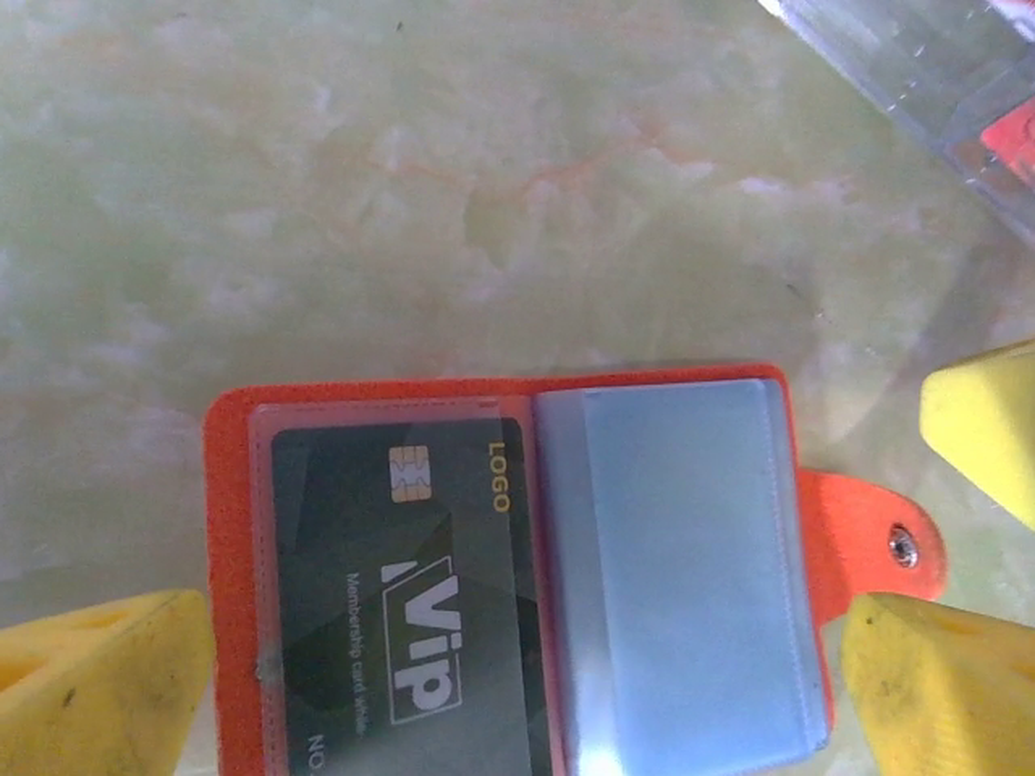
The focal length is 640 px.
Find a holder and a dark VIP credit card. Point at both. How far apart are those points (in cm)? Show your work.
Holder: pixel (405, 395), depth ≈ 13.4 cm
Dark VIP credit card: pixel (405, 616), depth ≈ 12.5 cm
Gap in the image plane ≈ 4.4 cm
Depth gap = 13.4 − 12.5 = 0.9 cm
Straight-line distance = √(gap in the image plane² + depth gap²) = √(4.4² + 0.9²) = 4.5 cm
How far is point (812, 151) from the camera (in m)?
0.192
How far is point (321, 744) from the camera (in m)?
0.115
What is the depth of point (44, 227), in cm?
13.7
